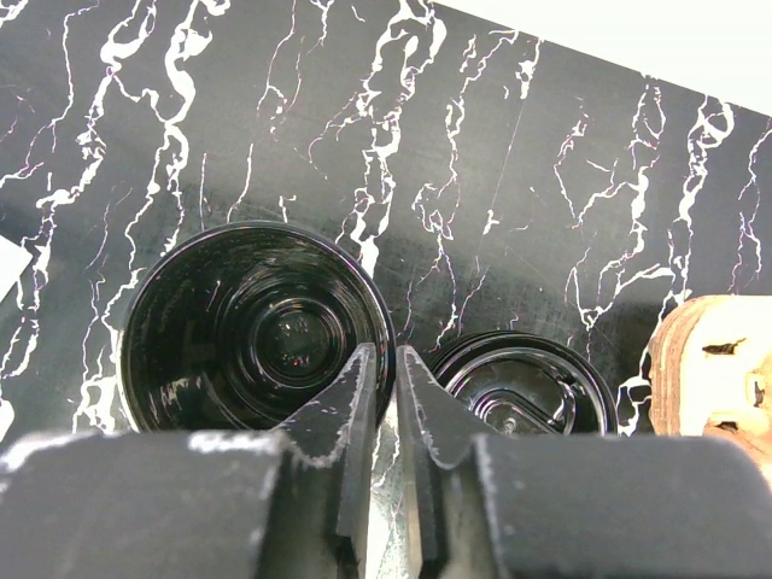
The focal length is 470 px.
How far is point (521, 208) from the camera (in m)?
0.309
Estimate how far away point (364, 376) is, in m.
0.116
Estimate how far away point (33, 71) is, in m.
0.295
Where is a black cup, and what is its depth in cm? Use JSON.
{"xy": [250, 316], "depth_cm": 22.5}
